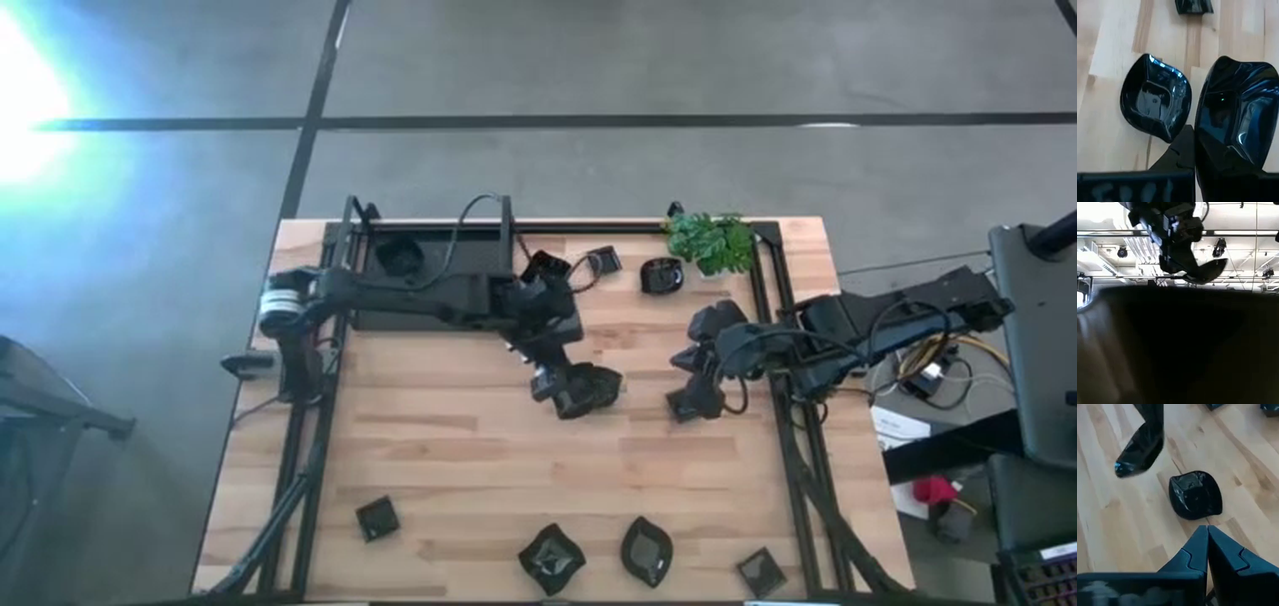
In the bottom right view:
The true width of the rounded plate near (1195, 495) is 85 millimetres.
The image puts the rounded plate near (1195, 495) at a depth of 308 millimetres.
